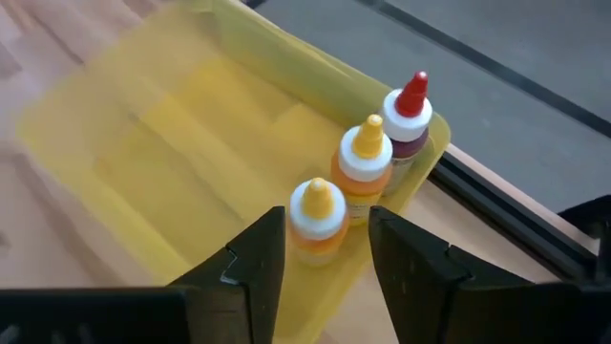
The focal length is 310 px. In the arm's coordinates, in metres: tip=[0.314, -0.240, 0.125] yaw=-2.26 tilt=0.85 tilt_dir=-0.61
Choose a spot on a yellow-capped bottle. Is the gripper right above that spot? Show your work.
Yellow-capped bottle: pixel (318, 219)
Going straight down, the gripper lands at: (333, 280)
Error right in the picture ≈ -0.007 m
Error up in the picture ≈ 0.013 m
Picture right, in the arm's axes = (cos(yaw), sin(yaw)) = (cos(-2.26), sin(-2.26)) = (-0.636, -0.772)
Picture up, in the arm's axes = (-sin(yaw), cos(yaw)) = (0.772, -0.636)
Move = error right × picture right + error up × picture up = -0.007 × (-0.636, -0.772) + 0.013 × (0.772, -0.636) = (0.014, -0.003) m
New position = tip + move = (0.314, -0.240) + (0.014, -0.003) = (0.328, -0.243) m
Distance to move = √(0.014² + (-0.003)²) = 0.014 m
Lined up (within 0.02 m)? 0.014 < 0.02, so yes
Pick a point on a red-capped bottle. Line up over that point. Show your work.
Red-capped bottle: pixel (410, 119)
Going straight down, the gripper lands at: (333, 280)
Error right in the picture ≈ 0.045 m
Error up in the picture ≈ 0.068 m
Picture right, in the arm's axes = (cos(yaw), sin(yaw)) = (cos(-2.26), sin(-2.26)) = (-0.636, -0.772)
Picture up, in the arm's axes = (-sin(yaw), cos(yaw)) = (0.772, -0.636)
Move = error right × picture right + error up × picture up = 0.045 × (-0.636, -0.772) + 0.068 × (0.772, -0.636) = (0.024, -0.078) m
New position = tip + move = (0.314, -0.240) + (0.024, -0.078) = (0.338, -0.318) m
Distance to move = √(0.024² + (-0.078)²) = 0.082 m
Lined up already (within 0.02 m)? 0.082 ≥ 0.02, so no
